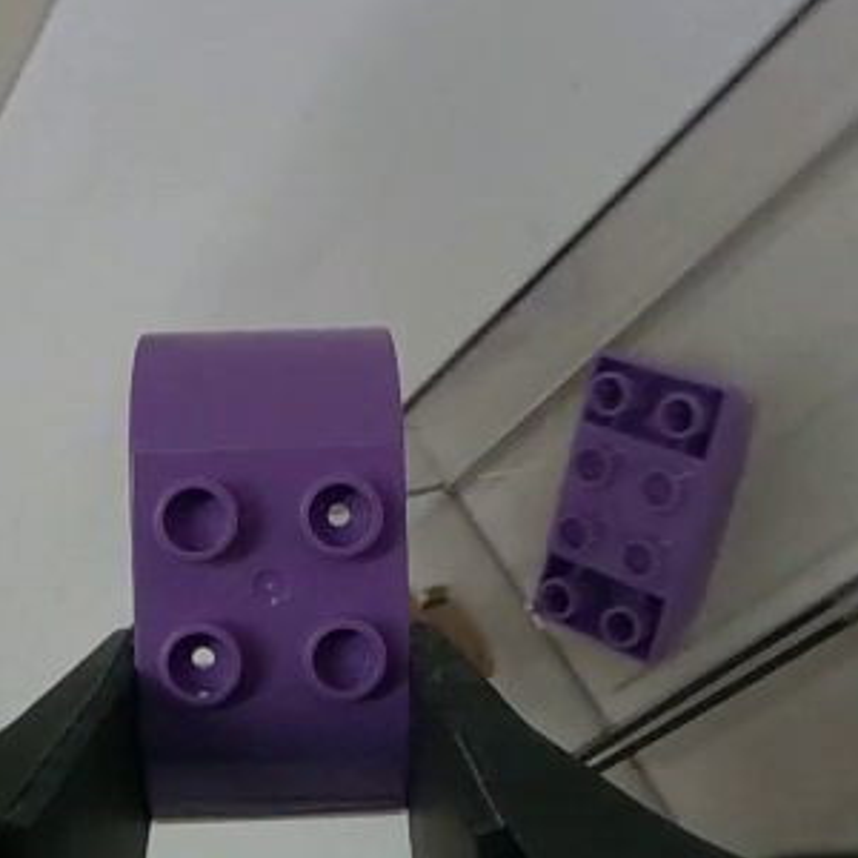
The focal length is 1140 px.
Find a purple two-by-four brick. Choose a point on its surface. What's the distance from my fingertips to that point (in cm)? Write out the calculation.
Where the fingertips would meet: at (283, 649), depth ≈ 14.9 cm
Purple two-by-four brick: at (664, 436), depth ≈ 24.0 cm
Forward = object depth - fingertip depth = 24.0 - 14.9 = 9.1 cm
Right of the fingertips ≈ 7.8 cm
Down from the fingertips ≈ -3.3 cm
Total distance = √(forward² + right² + down²) = √(9.1² + 7.8² + (-3.3)²) = 12.4 cm
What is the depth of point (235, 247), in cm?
33.9
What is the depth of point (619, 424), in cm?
24.5
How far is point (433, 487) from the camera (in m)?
0.297
